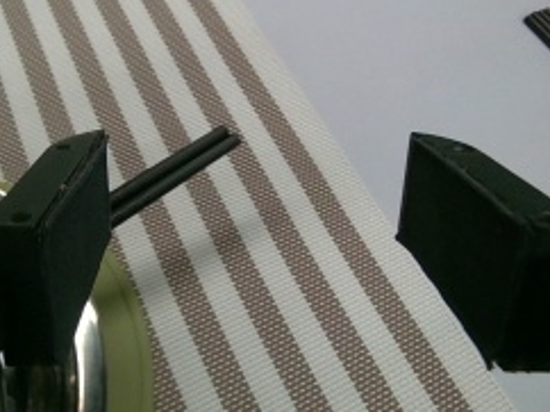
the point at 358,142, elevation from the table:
0 cm
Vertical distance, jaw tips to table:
9 cm
